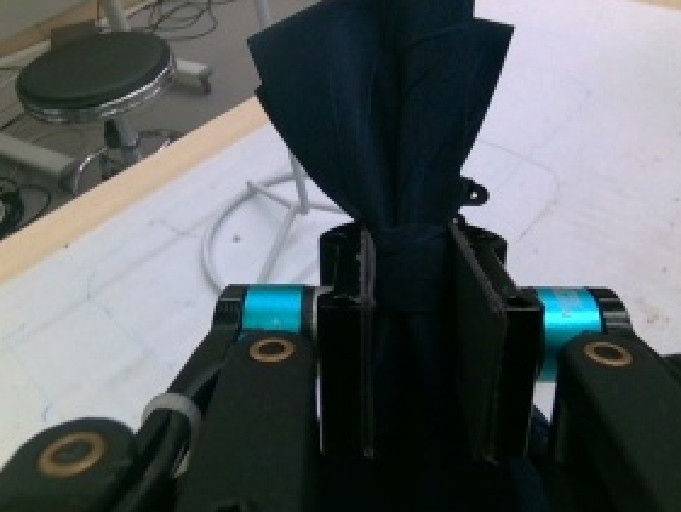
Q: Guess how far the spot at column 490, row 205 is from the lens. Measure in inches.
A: 14.2
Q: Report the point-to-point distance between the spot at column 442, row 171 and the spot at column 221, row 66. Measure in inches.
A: 81.1
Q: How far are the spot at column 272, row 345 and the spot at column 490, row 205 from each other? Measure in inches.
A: 12.2
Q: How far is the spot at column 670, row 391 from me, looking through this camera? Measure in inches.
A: 2.4
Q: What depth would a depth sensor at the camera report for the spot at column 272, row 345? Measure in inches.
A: 3.0
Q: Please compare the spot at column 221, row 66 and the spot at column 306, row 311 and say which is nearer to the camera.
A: spot at column 306, row 311
